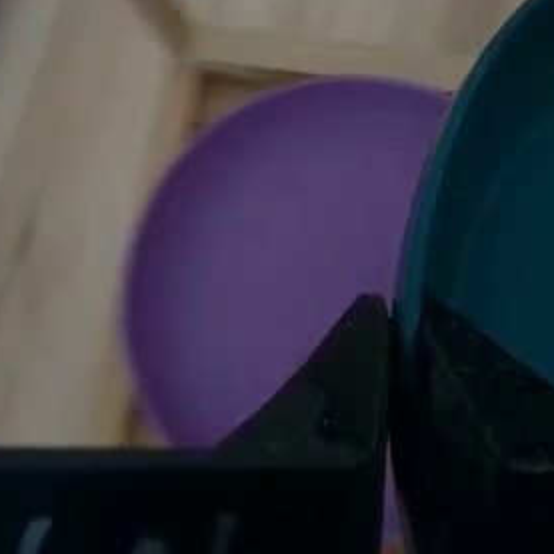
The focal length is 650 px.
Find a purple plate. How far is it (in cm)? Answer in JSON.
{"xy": [261, 241], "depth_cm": 29.8}
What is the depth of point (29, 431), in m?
0.307
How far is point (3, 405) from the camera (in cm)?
31.0
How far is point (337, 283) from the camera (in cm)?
29.6
